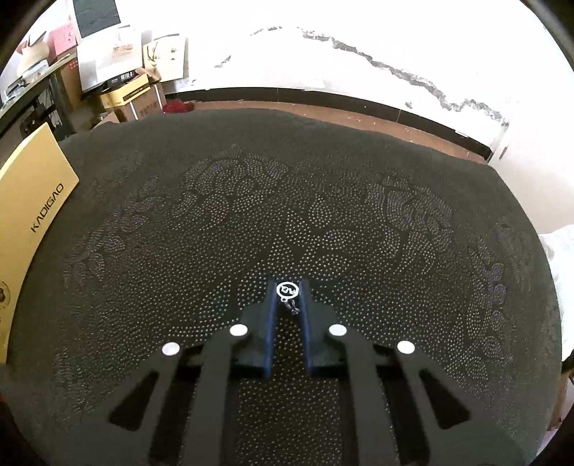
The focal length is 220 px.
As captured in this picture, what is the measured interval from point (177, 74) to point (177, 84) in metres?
0.200

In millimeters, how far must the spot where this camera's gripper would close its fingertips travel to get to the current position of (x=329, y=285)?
25

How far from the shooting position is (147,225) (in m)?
0.153

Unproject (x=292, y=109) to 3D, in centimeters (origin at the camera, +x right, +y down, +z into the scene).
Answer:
(2.5, -76.0, 117.5)

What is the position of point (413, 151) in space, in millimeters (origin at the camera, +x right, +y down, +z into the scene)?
(150, -102, 221)

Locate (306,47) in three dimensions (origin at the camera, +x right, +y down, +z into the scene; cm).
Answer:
(10.1, -107.1, 90.6)

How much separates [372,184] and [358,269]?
0.085m

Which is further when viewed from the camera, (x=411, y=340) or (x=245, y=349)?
(x=411, y=340)

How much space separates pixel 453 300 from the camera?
0.120 meters

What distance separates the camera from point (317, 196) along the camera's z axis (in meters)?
0.171

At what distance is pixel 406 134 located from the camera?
3.550 ft

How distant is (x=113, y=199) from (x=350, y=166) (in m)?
0.240

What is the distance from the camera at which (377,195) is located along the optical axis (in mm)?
172

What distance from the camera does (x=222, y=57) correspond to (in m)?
1.012

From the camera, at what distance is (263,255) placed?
141 mm

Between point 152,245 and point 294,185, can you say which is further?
point 294,185

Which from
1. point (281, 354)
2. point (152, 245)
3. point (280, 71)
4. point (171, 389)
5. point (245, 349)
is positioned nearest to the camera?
point (171, 389)

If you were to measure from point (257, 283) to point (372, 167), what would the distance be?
0.151 m

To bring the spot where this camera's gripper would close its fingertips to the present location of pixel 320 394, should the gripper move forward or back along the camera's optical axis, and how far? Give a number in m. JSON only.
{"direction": "back", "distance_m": 0.036}

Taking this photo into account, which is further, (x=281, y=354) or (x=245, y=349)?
(x=281, y=354)

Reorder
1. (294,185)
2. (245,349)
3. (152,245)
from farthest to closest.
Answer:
(294,185), (152,245), (245,349)

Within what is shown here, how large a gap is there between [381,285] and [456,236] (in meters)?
0.096

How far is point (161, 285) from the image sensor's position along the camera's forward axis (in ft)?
0.413

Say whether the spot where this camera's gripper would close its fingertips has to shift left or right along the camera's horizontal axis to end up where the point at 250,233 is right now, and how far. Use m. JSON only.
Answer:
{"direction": "left", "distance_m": 0.027}

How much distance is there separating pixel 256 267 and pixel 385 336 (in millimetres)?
90

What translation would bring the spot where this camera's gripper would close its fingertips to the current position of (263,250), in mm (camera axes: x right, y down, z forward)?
(-17, -27, 14)

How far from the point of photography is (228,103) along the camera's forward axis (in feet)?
4.101
